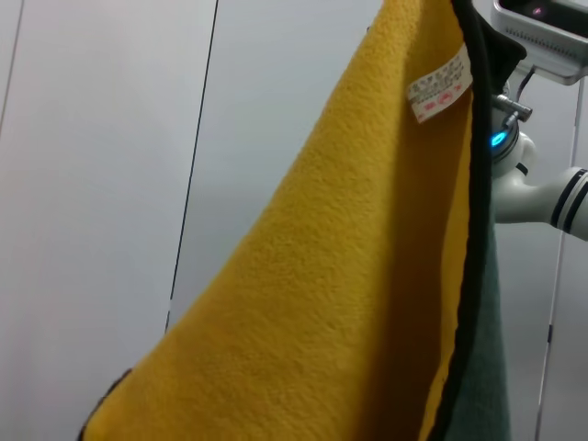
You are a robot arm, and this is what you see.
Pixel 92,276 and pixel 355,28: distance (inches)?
~20.5 in.
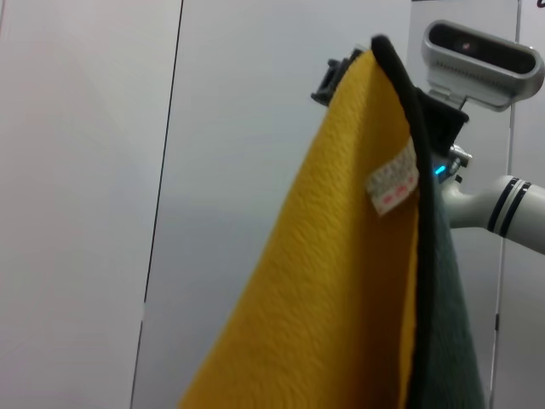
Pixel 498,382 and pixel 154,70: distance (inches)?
~43.9 in.
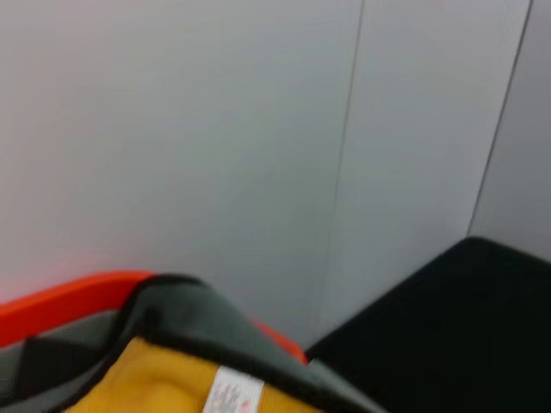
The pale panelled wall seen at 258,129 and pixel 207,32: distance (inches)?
~3.2 in.
